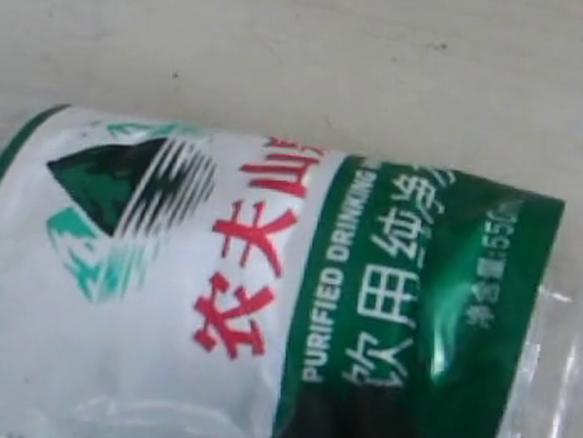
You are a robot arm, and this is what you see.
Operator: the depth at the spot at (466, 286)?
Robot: 10.5 cm
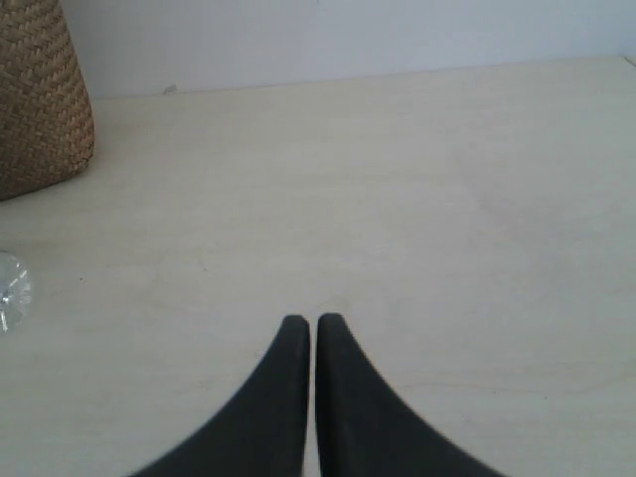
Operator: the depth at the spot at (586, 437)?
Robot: 25.7 cm
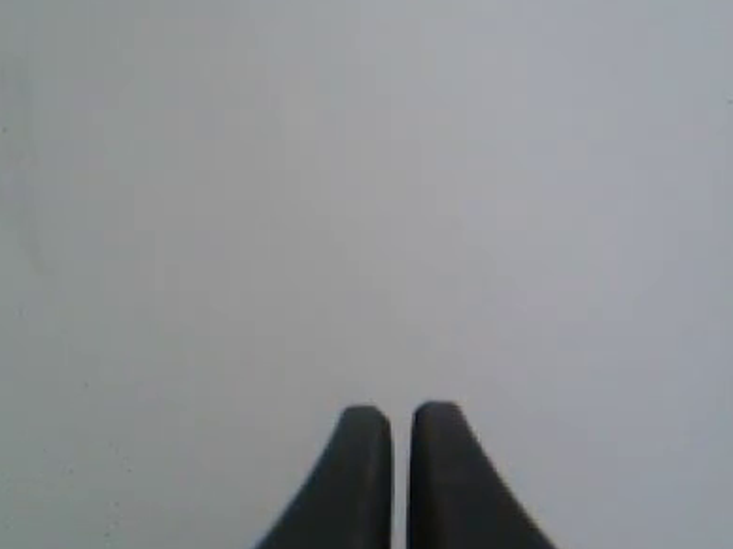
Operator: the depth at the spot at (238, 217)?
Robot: 74.7 cm
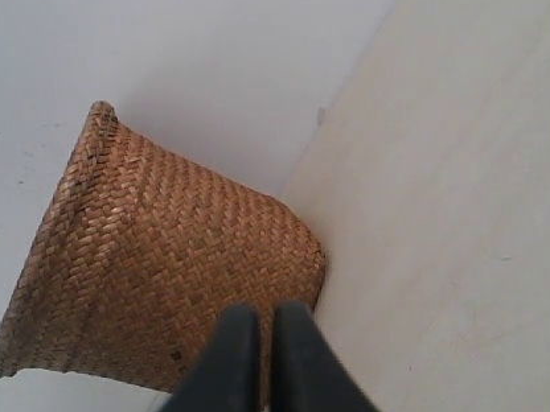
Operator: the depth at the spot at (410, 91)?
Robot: 55.6 cm
